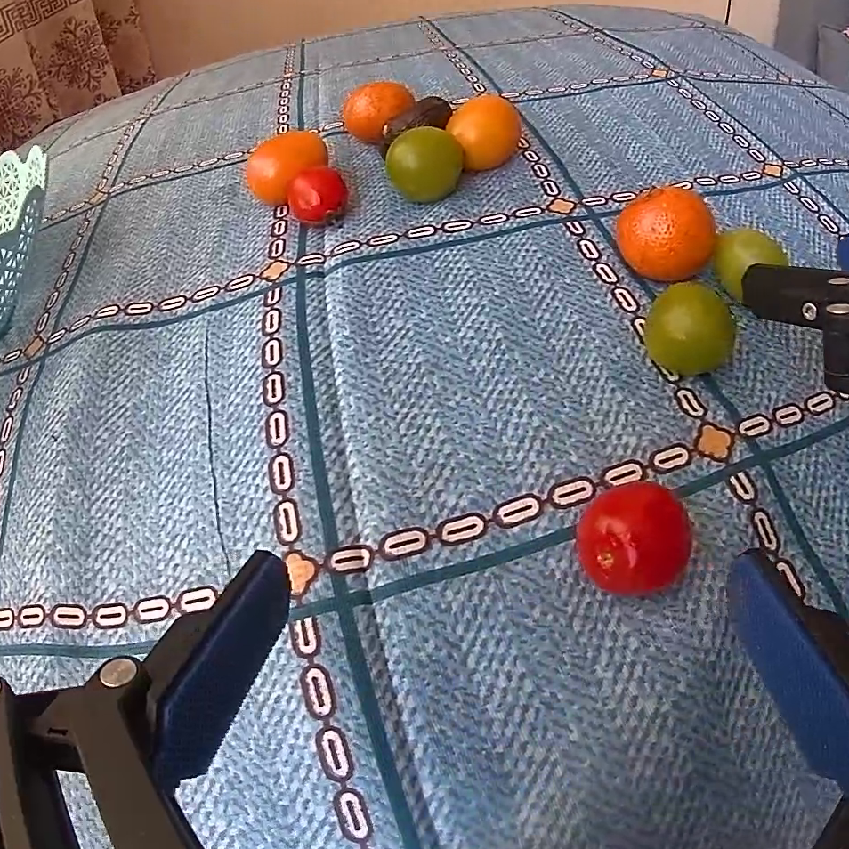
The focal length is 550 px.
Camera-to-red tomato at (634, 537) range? roughly 0.121 metres
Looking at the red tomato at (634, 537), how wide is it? roughly 0.029 metres
